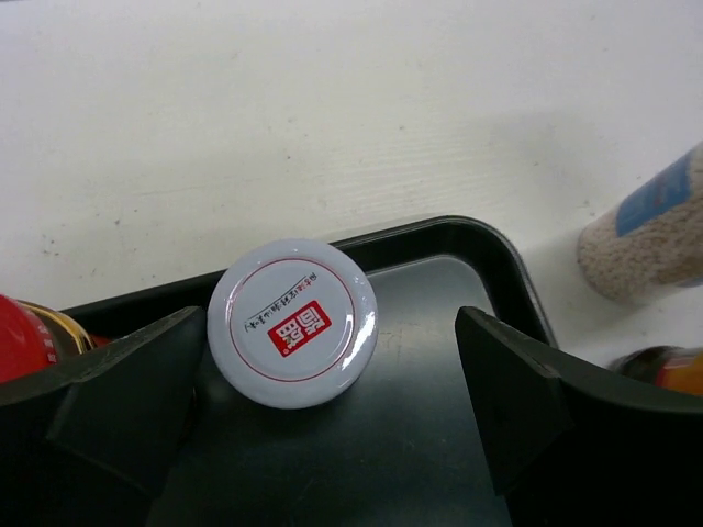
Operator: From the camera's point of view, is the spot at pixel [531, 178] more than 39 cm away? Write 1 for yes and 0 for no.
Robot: 0
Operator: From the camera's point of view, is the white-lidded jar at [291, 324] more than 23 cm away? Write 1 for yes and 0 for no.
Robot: 0
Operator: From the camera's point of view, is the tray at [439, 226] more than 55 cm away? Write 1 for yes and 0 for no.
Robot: 0
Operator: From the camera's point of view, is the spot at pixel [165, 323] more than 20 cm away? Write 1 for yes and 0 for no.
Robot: 0
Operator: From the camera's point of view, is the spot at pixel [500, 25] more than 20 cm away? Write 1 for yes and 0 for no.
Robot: 1
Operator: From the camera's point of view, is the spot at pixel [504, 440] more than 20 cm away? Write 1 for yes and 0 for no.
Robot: 0
